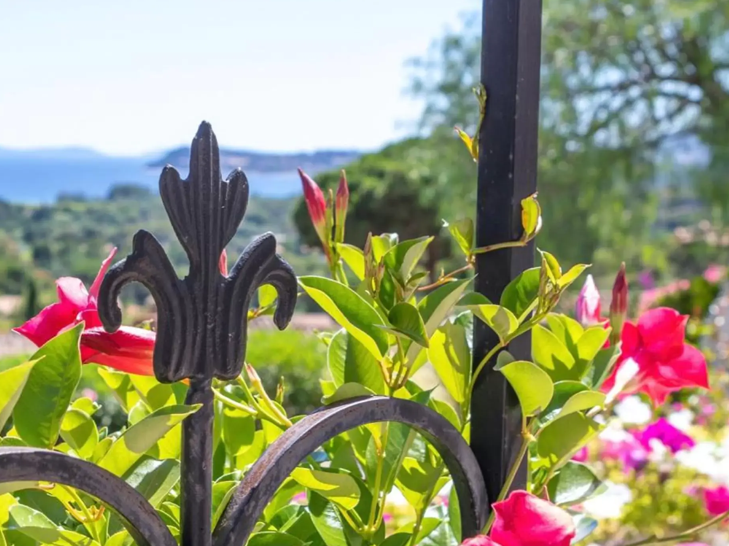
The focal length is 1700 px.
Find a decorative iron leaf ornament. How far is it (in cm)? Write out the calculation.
Location: (208, 282)
Opposite edges: (196, 382), (208, 122)
Size in the image = sqrt((208 - 196)^2 + (382 - 122)^2) = 260 px
Physical size: about 11.5 cm
Distance from the camera = focal length * physical size / size in the image = 1700 * 11.5 / 260 = 75.2 cm
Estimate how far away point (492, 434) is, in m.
0.913
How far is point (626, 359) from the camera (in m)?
0.936
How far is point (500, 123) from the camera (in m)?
0.911
